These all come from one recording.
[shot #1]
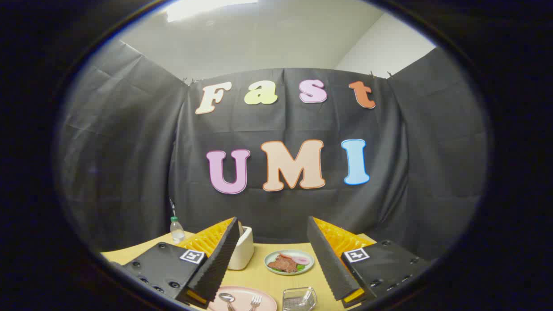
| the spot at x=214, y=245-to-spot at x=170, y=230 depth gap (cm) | 33.1 |
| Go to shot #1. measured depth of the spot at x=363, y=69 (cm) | 94.1 |
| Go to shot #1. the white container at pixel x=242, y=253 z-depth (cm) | 40.0 |
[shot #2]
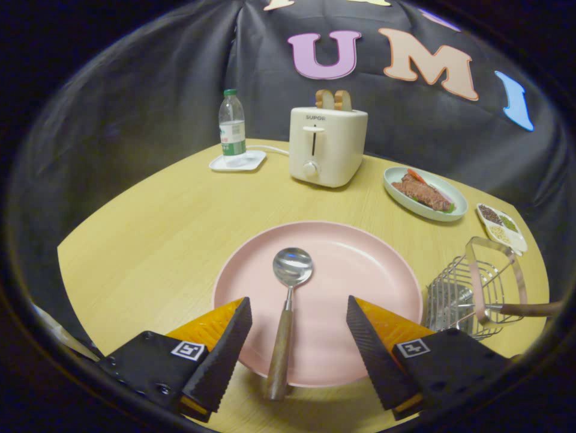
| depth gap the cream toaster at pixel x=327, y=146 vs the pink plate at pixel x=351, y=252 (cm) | 8.4 |
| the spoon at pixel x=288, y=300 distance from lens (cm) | 16.6 |
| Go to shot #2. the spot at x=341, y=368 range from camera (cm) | 11.4 |
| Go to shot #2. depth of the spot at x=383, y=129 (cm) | 56.1 |
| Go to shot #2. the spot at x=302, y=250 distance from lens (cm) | 22.8 |
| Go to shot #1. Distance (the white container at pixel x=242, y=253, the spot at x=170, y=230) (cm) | 32.7 |
